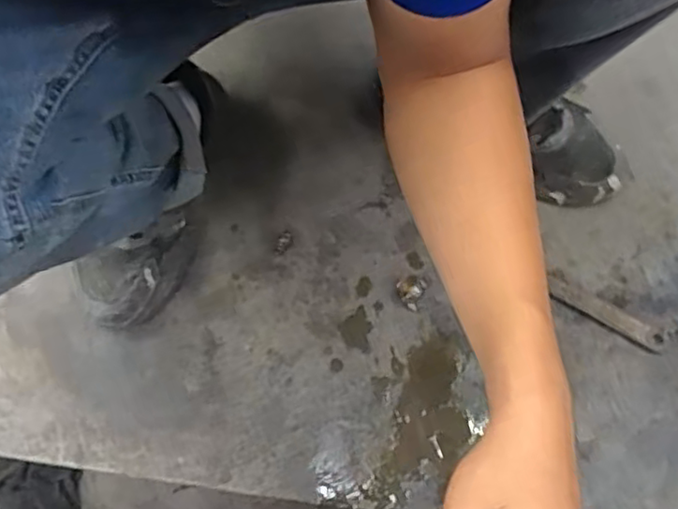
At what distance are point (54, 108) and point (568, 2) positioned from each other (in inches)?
11.76

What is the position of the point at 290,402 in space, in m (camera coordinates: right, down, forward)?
(-0.049, 0.153, 0.665)

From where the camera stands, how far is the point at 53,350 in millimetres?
719

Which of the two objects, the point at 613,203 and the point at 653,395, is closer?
the point at 653,395

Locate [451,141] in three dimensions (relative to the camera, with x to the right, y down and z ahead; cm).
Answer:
(6.7, -6.6, 37.6)

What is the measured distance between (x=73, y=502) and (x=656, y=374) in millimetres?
1003

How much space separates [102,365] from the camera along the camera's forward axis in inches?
27.81

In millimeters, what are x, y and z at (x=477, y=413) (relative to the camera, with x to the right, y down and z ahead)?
(140, 162, 634)

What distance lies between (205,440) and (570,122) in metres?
0.510

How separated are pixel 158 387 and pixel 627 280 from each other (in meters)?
0.514

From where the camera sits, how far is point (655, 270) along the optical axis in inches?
26.42

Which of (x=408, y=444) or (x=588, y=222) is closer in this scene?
(x=408, y=444)

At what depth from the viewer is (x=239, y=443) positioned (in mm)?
658

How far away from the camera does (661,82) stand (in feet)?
2.580

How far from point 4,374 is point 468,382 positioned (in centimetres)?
48.9

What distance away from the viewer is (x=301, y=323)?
69.7 cm

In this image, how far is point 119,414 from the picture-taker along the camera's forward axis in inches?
26.97

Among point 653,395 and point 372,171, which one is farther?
point 372,171

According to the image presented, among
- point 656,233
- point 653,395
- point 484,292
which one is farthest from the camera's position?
point 656,233

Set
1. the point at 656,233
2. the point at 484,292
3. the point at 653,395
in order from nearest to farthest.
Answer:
the point at 484,292
the point at 653,395
the point at 656,233

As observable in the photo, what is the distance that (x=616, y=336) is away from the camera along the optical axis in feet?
2.100

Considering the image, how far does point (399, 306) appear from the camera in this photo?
690mm

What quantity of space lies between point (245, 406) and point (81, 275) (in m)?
0.219
